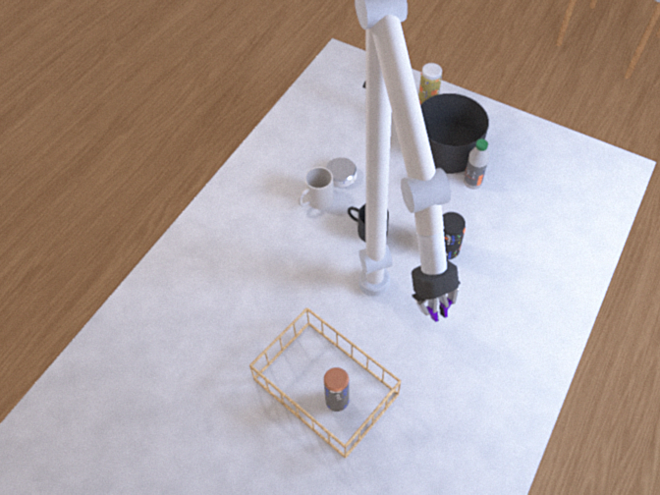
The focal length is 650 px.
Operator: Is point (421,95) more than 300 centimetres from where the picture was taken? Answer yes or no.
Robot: No
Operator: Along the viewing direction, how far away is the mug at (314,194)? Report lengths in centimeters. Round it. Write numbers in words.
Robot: One hundred seventy centimetres
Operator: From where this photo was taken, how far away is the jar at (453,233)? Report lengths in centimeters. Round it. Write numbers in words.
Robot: One hundred fifty-five centimetres
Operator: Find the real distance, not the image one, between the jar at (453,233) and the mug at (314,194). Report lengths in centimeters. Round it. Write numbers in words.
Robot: Thirty-eight centimetres
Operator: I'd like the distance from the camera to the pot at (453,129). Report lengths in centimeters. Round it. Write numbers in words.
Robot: One hundred eighty-nine centimetres
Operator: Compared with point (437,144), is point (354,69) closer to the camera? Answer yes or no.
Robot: No
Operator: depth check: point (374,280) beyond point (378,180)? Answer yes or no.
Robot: Yes
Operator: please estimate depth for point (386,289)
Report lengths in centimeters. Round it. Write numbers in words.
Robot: One hundred fifty-nine centimetres
